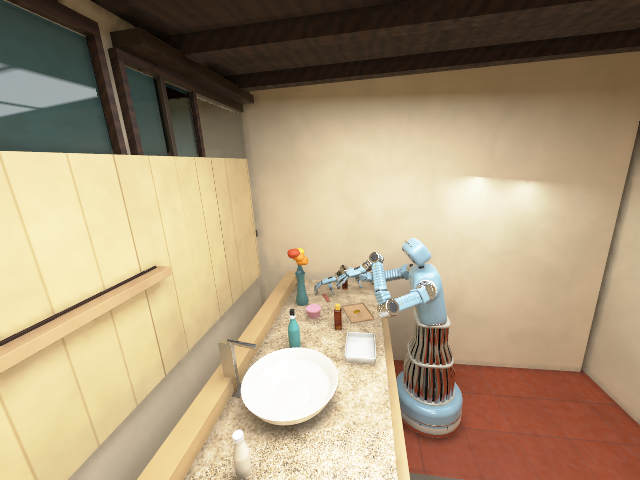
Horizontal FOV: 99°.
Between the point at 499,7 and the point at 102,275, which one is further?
the point at 499,7

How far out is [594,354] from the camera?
2299mm

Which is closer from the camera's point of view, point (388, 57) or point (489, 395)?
point (388, 57)

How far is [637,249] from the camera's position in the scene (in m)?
1.927

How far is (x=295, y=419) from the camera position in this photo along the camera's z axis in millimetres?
1011

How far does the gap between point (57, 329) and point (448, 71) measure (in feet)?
8.319

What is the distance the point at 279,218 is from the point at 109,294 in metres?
1.556

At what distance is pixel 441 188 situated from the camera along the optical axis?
219.0cm

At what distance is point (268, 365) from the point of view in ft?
4.437

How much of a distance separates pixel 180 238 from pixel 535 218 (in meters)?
2.523

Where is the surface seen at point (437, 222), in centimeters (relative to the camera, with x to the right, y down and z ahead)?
(96.9, -14.4, 226.5)

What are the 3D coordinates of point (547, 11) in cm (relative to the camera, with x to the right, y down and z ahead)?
(93.9, -94.3, 113.4)

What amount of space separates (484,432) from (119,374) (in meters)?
2.276

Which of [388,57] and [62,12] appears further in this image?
[388,57]

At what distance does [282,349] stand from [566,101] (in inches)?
98.05

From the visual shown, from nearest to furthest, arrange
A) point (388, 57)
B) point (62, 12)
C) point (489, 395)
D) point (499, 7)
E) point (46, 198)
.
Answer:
point (46, 198), point (62, 12), point (499, 7), point (388, 57), point (489, 395)

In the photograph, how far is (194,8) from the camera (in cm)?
114.0

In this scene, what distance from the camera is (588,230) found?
2.104 m

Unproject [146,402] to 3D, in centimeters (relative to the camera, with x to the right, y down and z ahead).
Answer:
(-82.4, 77.2, 130.6)

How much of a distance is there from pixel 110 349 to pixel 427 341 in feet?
5.700

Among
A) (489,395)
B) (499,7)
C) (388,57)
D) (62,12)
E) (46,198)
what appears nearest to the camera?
(46,198)

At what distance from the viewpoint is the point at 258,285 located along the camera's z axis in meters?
2.666

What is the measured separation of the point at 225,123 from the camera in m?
2.024
